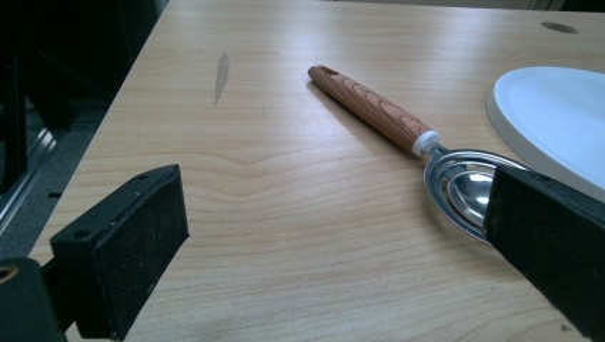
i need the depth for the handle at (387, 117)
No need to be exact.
It's 8 inches away.
